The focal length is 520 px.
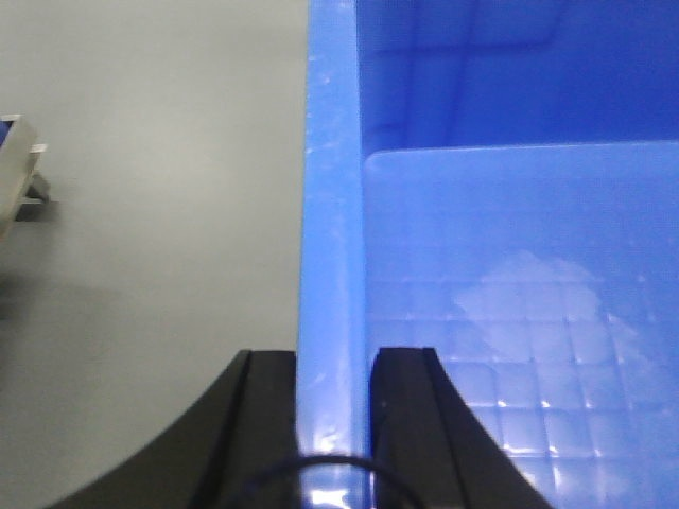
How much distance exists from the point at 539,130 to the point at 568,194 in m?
0.042

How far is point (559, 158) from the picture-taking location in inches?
12.71

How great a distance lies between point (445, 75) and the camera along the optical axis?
0.278m

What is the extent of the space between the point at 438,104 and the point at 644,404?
0.615ft

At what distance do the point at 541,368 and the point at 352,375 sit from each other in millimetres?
188

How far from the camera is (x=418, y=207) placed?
1.030 ft

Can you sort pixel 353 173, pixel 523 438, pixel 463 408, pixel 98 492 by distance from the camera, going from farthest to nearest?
1. pixel 523 438
2. pixel 353 173
3. pixel 463 408
4. pixel 98 492

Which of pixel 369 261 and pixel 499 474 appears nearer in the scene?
pixel 499 474

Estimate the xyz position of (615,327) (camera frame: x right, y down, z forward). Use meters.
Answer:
(0.153, 0.051, 0.282)

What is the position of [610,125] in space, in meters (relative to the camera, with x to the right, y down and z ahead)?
(0.166, -0.063, 0.312)

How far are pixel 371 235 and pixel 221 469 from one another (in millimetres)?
232

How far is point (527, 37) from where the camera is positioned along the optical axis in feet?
0.843

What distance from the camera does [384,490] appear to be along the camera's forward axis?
0.283 ft

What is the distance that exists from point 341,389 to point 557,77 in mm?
233

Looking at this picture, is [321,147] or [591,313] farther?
[591,313]

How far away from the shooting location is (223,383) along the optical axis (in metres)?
0.103

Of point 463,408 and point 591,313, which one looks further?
point 591,313

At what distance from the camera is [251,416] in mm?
97

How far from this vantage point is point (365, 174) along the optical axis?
32.7 centimetres

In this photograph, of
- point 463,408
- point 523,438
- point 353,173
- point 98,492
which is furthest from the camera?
point 523,438

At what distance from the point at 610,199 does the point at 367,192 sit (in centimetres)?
14.2

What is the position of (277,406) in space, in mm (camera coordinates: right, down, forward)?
(-10, 34, 101)

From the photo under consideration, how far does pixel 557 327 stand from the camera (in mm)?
283
